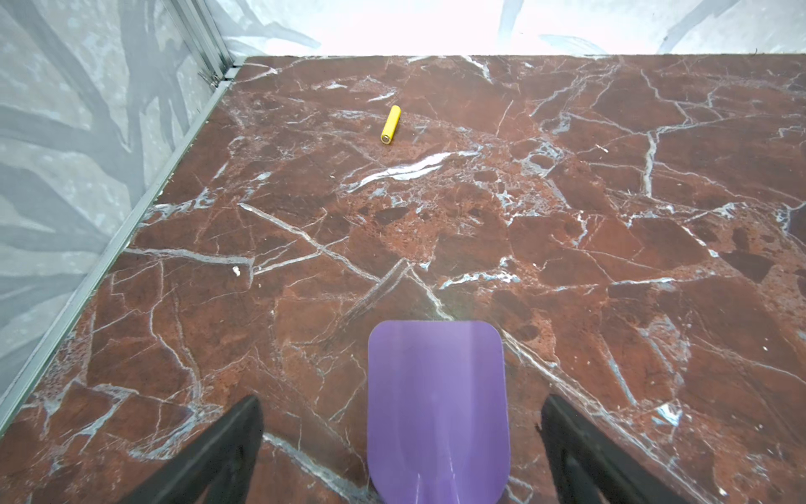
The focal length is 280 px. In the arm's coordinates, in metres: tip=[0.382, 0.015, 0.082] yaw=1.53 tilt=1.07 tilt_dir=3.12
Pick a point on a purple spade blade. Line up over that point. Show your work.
Purple spade blade: at (435, 405)
Where the gripper would land: (404, 429)
Gap right in the image ≈ 0.016 m
Gap up in the image ≈ 0.009 m
Image right, in the arm's axes = (cos(yaw), sin(yaw)) = (cos(1.53), sin(1.53)) = (0.041, 0.999)
Image up, in the arm's axes = (-sin(yaw), cos(yaw)) = (-0.999, 0.041)
Move = gap right × image right + gap up × image up = 0.016 × (0.041, 0.999) + 0.009 × (-0.999, 0.041) = (-0.008, 0.016) m
Target = tip + move = (0.382, 0.015) + (-0.008, 0.016) = (0.374, 0.031) m
Distance to move = √((-0.008)² + 0.016²) = 0.018 m
Lined up before the move (within 0.02 m)? 0.018 < 0.02, so yes
